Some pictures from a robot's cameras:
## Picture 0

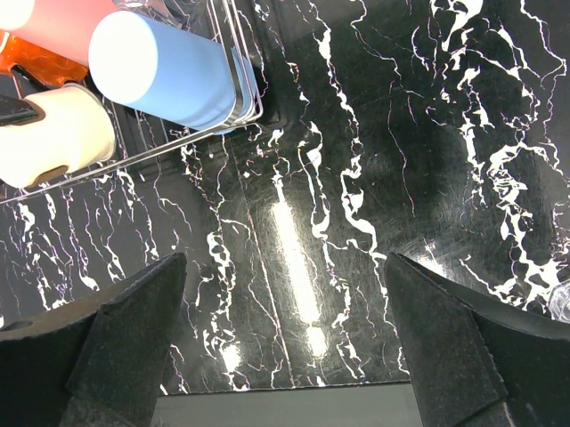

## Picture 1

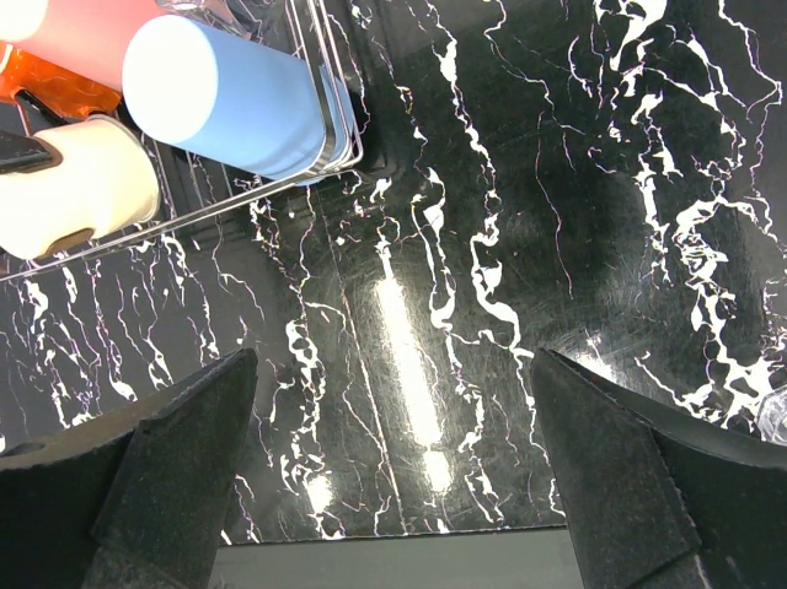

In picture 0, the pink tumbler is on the left.
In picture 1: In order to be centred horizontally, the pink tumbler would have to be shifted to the right.
